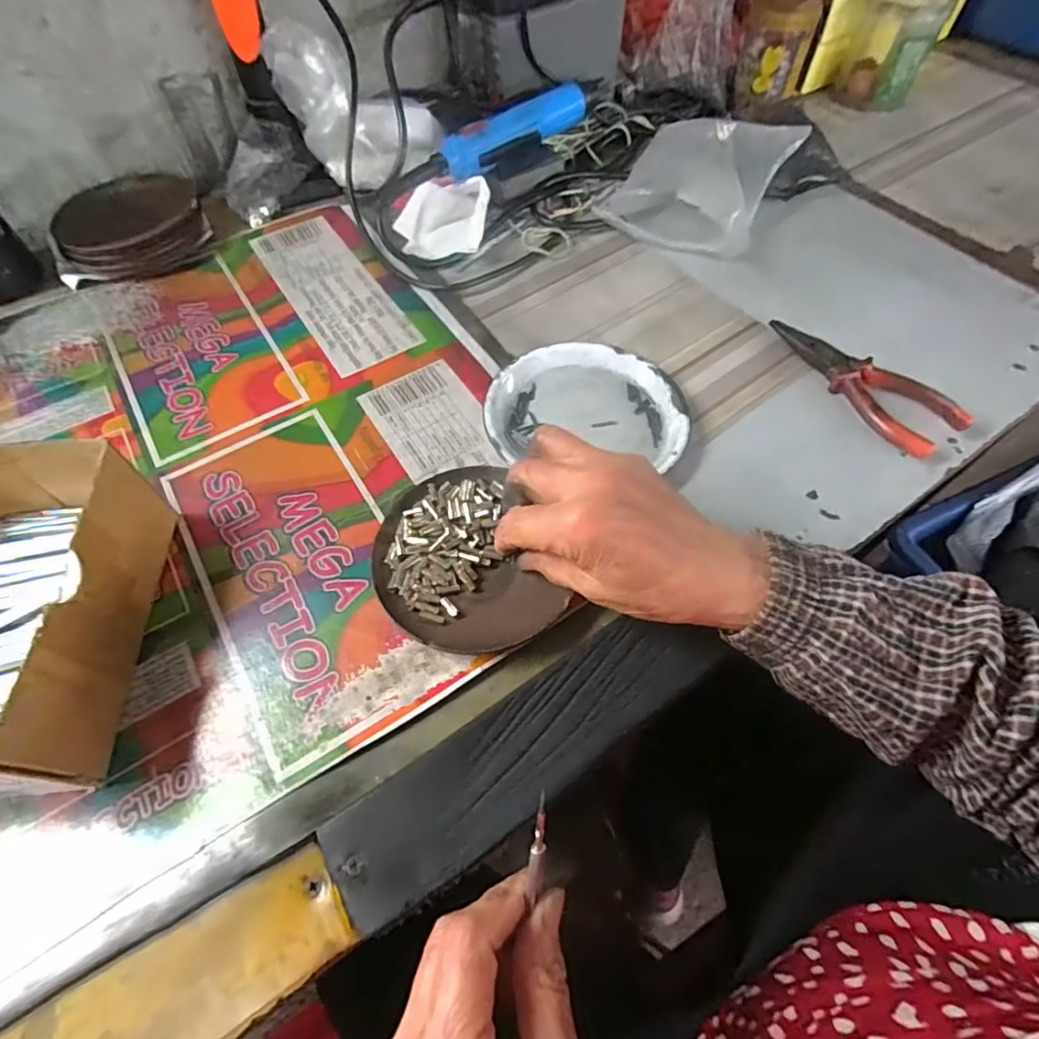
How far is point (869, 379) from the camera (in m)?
0.384
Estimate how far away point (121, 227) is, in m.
0.467
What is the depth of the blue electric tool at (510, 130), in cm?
49.9
